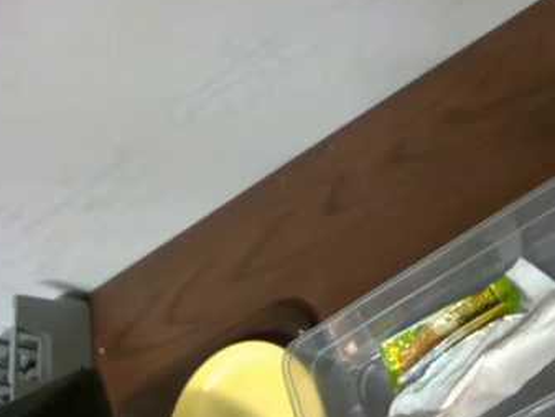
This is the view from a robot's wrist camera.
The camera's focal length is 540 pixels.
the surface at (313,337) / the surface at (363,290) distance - 120 mm
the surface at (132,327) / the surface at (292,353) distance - 338 mm
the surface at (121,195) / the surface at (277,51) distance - 252 mm
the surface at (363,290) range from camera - 534 mm
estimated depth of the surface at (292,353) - 432 mm
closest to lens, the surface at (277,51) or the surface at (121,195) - the surface at (277,51)
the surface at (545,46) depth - 524 mm
